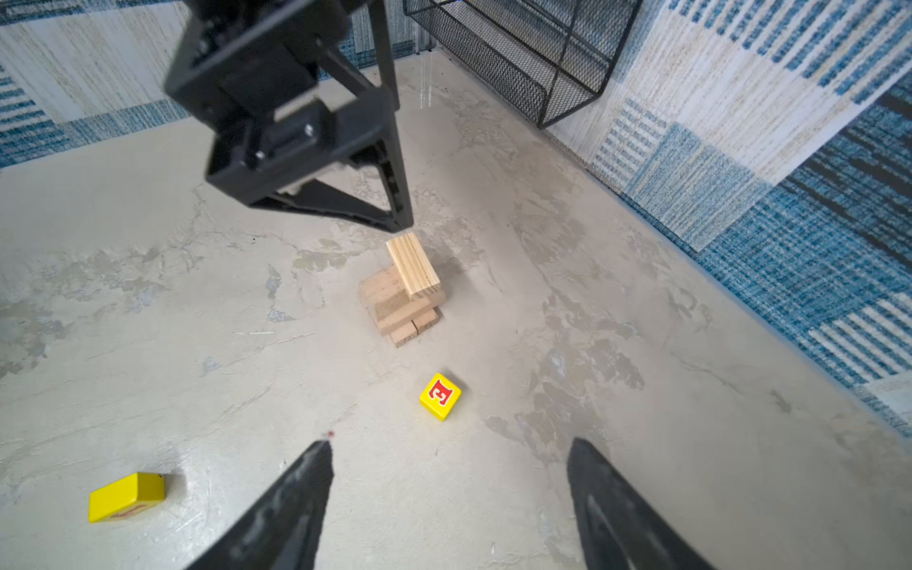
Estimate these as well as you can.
**Coming at the lettered yellow cube at (125, 497) from the same side as the wood block at (419, 278): is that the left or right in the camera image?**
right

**Does a rightward nudge carry the lettered yellow cube at (125, 497) away from the centre or toward the centre of the image?**
toward the centre

